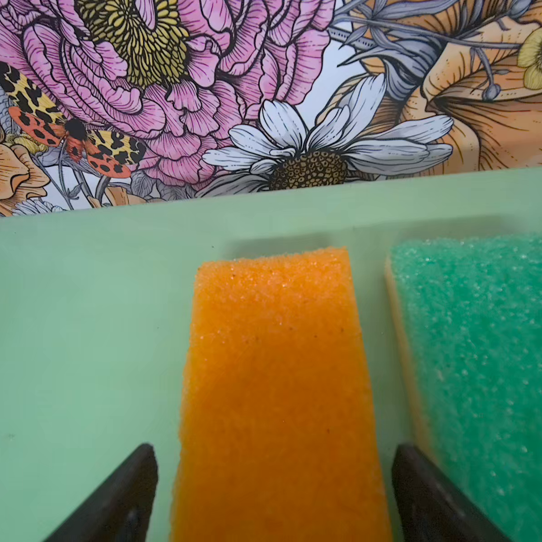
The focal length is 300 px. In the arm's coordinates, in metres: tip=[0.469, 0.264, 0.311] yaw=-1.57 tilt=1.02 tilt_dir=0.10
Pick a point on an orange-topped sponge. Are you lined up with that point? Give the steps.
Orange-topped sponge: at (278, 469)
Going straight down, the gripper lands at: (272, 461)
Offset right in the image ≈ 0.002 m
Offset up in the image ≈ -0.003 m
Image right, in the arm's axes = (cos(yaw), sin(yaw)) = (cos(-1.57), sin(-1.57)) = (0.001, -1.000)
Image up, in the arm's axes = (-sin(yaw), cos(yaw)) = (1.000, 0.001)
Move = offset right × image right + offset up × image up = 0.002 × (0.001, -1.000) + (-0.003) × (1.000, 0.001) = (-0.003, -0.002) m
Goal = tip + move = (0.469, 0.264) + (-0.003, -0.002) = (0.466, 0.262) m
Distance to move = √((-0.003)² + (-0.002)²) = 0.004 m
Lined up (within 0.02 m)? 0.004 < 0.02, so yes
